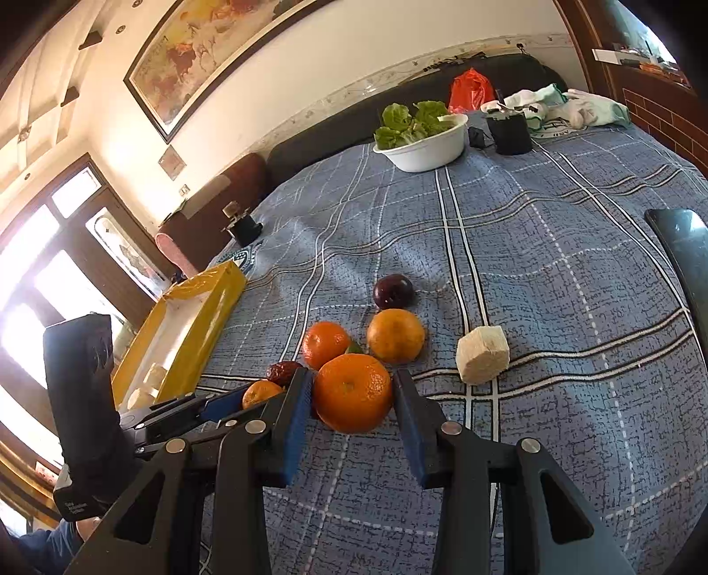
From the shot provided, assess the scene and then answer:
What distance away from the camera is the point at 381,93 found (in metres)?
1.193

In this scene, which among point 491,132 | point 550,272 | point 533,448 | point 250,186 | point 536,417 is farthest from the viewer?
point 250,186

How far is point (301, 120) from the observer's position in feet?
5.008

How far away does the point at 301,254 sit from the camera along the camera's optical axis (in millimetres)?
352

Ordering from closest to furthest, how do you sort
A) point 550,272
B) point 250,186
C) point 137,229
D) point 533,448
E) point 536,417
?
point 533,448, point 536,417, point 550,272, point 250,186, point 137,229

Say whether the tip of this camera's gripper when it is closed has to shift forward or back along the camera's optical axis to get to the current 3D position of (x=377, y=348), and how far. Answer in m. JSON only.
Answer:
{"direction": "forward", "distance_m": 0.034}

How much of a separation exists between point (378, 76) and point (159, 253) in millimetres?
3148

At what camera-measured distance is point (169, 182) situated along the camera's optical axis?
7.019 ft

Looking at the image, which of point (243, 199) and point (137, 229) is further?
point (137, 229)

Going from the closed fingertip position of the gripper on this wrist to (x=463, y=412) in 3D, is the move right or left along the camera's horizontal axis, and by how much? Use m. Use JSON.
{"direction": "right", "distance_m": 0.059}

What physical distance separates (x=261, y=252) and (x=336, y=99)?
1538 mm

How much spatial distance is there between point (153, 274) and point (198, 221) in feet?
6.938

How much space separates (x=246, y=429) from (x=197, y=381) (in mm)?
250

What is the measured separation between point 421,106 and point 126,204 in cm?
382.1

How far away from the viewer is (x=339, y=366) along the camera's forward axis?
0.120 metres

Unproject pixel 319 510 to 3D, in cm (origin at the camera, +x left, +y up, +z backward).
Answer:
(1.8, -11.8, -12.4)

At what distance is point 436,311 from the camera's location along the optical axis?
18.2 centimetres

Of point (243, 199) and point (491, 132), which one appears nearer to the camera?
point (491, 132)

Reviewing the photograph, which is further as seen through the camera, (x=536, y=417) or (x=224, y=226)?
(x=224, y=226)

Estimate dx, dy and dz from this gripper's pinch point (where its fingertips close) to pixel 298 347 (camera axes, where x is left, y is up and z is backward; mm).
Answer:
(46, -1, -105)

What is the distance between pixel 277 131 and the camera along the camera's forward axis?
161.3cm

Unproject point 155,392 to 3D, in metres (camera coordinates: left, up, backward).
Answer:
(0.281, -0.125, -0.305)

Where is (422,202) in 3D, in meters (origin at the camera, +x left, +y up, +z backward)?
(-0.084, 0.118, -0.288)

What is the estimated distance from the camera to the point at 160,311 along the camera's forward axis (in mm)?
452

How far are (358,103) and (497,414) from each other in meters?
1.717

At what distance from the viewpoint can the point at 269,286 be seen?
0.341 m

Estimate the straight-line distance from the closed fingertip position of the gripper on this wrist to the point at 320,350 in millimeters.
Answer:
56
